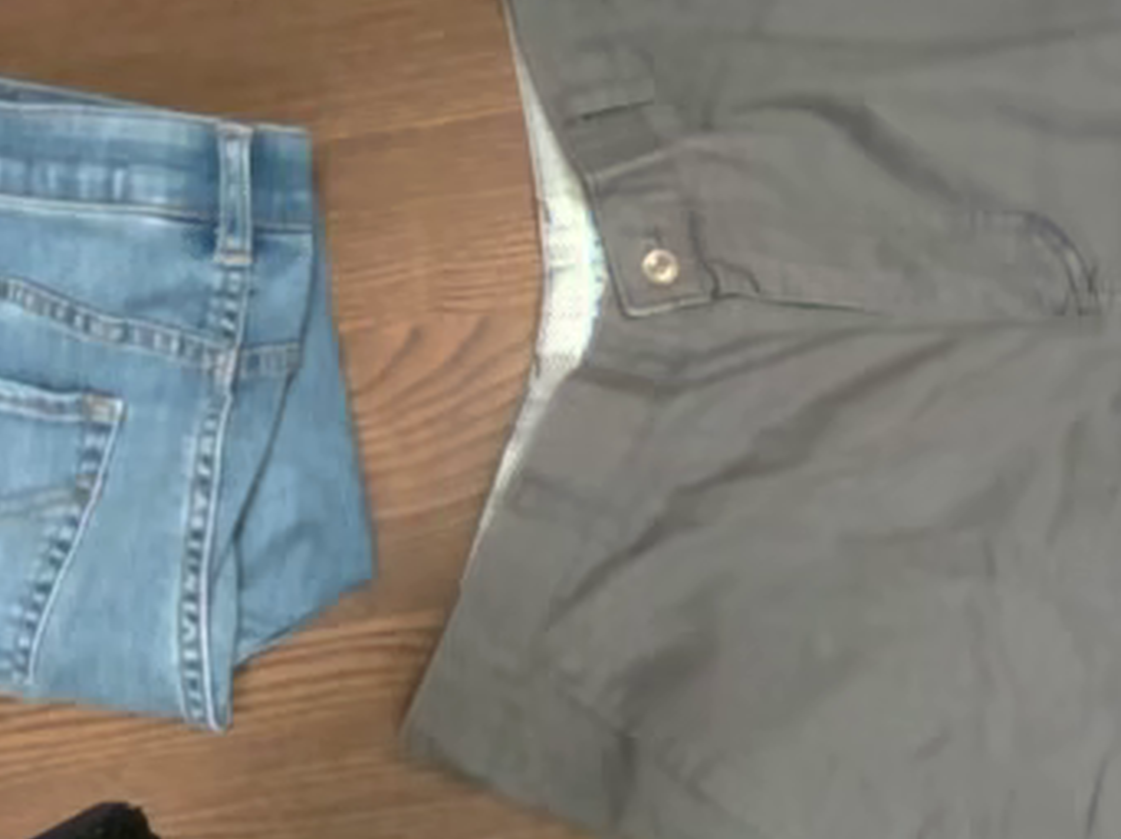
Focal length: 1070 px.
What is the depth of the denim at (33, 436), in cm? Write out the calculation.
Actual size ≈ 23.0 cm
Edges: (1, 691), (78, 94)
Size in pixels = √((78 − 1)² + (691 − 94)²) = 602 px
Distance = focal length × actual size / size in pixels = 1070 × 23.0 / 602 = 40.9 cm
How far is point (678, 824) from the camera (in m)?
0.447
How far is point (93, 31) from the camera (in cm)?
47.7
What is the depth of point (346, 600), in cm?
45.3
